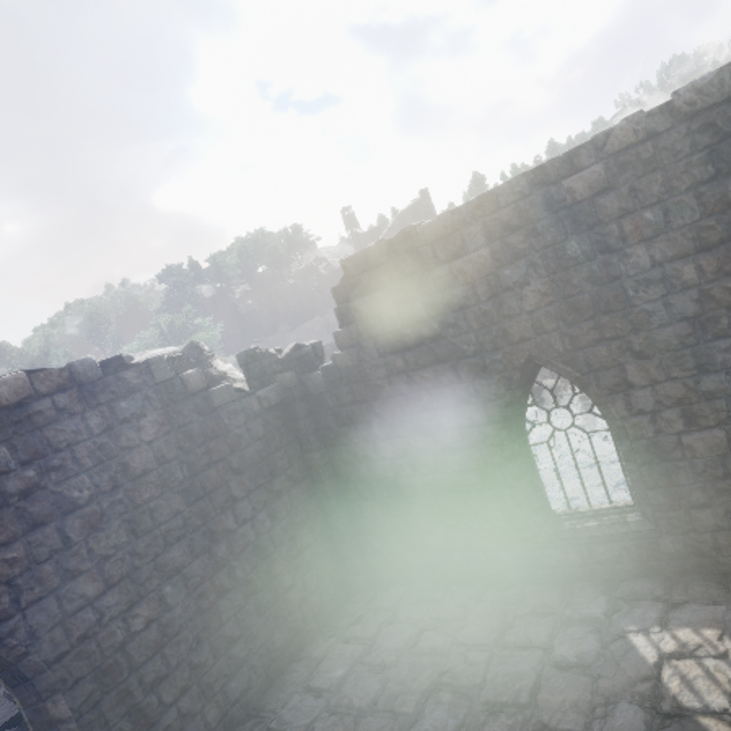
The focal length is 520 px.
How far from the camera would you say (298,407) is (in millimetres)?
11222

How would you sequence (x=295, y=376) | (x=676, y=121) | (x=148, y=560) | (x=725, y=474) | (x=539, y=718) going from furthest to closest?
(x=295, y=376) → (x=148, y=560) → (x=725, y=474) → (x=539, y=718) → (x=676, y=121)

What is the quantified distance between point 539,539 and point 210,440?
20.4 feet

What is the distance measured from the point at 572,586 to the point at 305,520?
5.38 m

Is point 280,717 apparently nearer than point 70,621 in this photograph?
No

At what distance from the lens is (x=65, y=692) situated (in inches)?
291

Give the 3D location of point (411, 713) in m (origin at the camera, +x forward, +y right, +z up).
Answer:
(7.76, 0.70, -5.14)

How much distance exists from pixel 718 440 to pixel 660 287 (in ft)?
7.87

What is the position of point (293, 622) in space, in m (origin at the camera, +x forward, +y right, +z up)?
(10.33, -1.34, -4.96)

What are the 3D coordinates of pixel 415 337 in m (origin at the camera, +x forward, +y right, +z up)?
(9.43, 0.94, 0.51)

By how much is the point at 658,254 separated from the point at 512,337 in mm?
2487

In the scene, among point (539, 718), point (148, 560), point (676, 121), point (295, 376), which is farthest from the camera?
point (295, 376)

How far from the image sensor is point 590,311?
24.9 feet

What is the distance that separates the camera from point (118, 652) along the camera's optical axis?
7.94 meters

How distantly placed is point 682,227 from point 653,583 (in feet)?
18.5

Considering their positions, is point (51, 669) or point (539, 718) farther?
point (51, 669)

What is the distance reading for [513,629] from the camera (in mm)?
8585

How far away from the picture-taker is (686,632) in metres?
6.96

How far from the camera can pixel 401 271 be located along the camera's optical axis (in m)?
9.18

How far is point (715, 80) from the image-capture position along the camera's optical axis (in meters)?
5.93

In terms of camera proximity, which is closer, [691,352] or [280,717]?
[691,352]

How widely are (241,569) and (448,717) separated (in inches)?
170

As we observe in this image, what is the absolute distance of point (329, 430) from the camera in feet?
37.1
